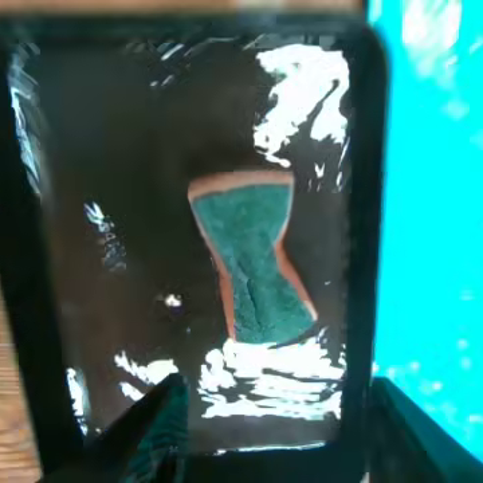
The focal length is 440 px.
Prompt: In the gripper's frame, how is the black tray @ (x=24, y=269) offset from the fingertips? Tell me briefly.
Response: Move 13.8 cm left, 4.5 cm down and 13.5 cm forward.

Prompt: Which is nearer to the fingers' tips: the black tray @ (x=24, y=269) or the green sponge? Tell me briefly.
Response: Go with the green sponge.

